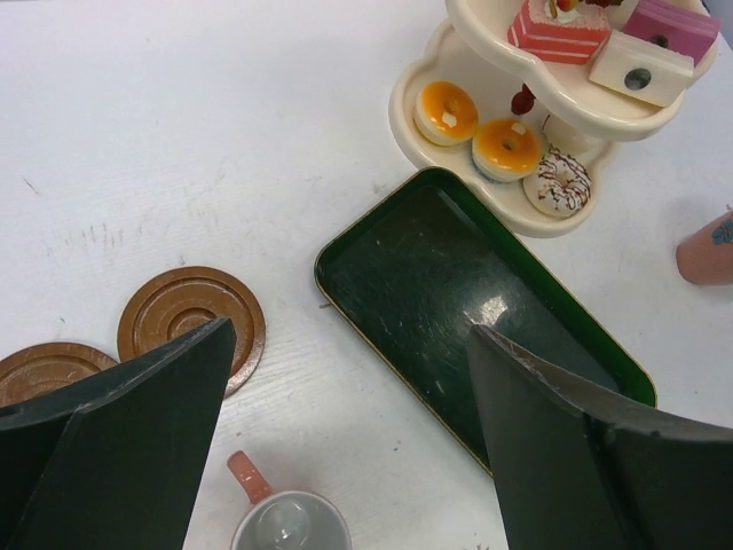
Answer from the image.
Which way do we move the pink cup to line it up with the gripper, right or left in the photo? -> right
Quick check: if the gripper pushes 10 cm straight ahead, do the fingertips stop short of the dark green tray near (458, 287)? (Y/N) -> Y
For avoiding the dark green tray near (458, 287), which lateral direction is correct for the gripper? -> left
